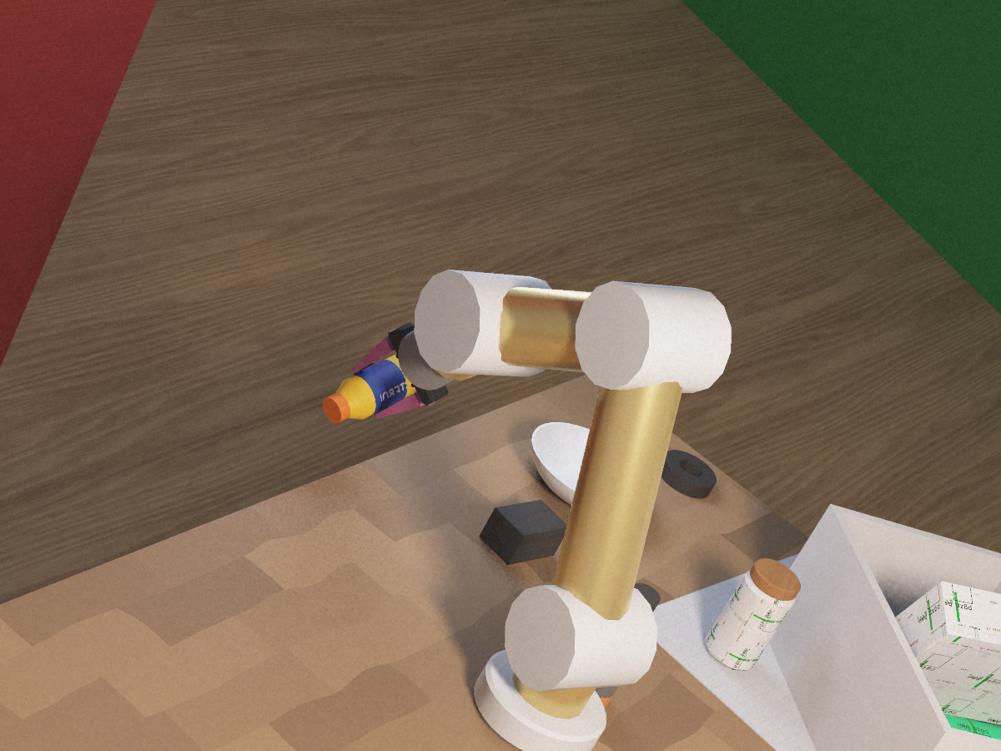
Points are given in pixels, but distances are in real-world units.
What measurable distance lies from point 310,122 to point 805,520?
141.2 centimetres

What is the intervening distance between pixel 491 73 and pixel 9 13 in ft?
10.91

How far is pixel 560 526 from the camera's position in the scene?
8.925ft

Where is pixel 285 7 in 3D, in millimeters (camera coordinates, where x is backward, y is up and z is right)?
(-5879, 871, -509)

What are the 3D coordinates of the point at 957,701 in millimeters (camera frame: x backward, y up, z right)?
(-2661, -349, 490)

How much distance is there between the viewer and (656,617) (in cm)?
273.5

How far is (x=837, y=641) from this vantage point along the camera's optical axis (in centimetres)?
267.3

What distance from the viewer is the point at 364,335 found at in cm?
468.9

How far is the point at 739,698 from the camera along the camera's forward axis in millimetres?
2670

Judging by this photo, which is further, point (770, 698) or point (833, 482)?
point (833, 482)

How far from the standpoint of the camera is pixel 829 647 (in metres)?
2.68

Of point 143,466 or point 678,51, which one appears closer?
point 143,466

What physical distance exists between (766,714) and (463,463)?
45.1 centimetres

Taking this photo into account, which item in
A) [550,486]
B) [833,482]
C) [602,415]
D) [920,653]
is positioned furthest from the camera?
[833,482]

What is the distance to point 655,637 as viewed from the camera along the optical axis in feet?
7.94

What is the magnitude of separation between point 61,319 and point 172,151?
81.4 cm

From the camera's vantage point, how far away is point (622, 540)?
236.4cm
